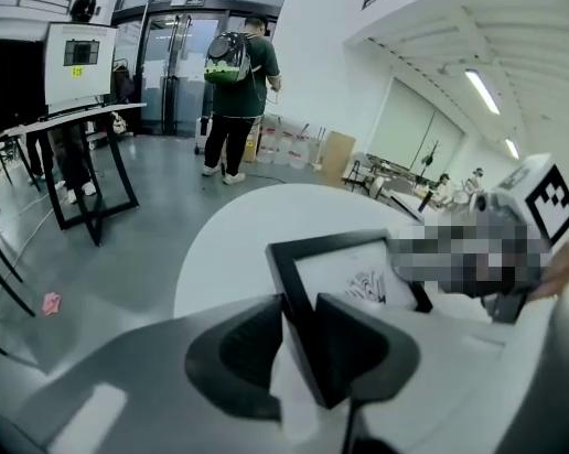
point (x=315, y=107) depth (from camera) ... 254.8 cm
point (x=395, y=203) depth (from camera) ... 118.3 cm
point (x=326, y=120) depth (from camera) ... 271.1 cm
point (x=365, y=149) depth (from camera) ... 316.9 cm
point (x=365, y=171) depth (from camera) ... 315.1 cm
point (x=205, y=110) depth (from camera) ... 259.3 cm
